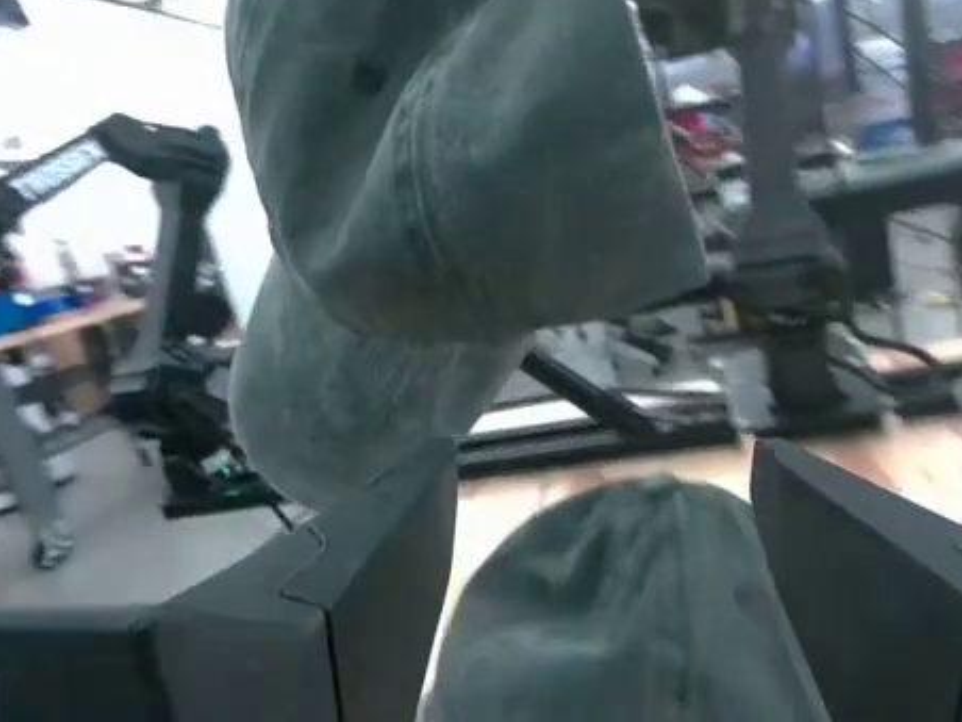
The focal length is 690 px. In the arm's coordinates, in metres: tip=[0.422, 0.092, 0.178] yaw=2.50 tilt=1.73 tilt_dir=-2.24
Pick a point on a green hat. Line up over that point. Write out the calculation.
Green hat: at (633, 593)
Going straight down, the gripper lands: below the picture
Gap right in the picture ≈ 0.007 m
Gap up in the picture ≈ 0.135 m
Picture right, in the arm's axes = (cos(yaw), sin(yaw)) = (cos(2.50), sin(2.50)) = (-0.801, 0.598)
Picture up, in the arm's axes = (-sin(yaw), cos(yaw)) = (-0.598, -0.801)
Move = gap right * picture right + gap up * picture up = 0.007 * (-0.801, 0.598) + 0.135 * (-0.598, -0.801) = (-0.086, -0.104) m
Target = tip + move = (0.422, 0.092) + (-0.086, -0.104) = (0.336, -0.012) m
Length of the move = sqrt((-0.086)^2 + (-0.104)^2) = 0.135 m
Already lined up (within 0.02 m)? 0.135 >= 0.02, so no
